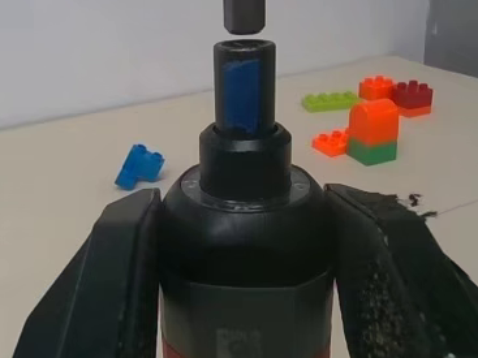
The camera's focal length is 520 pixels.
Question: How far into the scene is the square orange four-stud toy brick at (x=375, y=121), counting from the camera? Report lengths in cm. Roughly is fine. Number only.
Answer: 45

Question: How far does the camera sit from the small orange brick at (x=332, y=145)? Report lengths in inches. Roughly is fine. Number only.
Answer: 19

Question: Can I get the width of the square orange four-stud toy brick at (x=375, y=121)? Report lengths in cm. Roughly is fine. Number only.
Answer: 4

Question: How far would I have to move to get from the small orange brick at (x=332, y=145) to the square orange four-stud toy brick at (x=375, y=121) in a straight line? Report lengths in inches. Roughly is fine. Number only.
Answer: 2

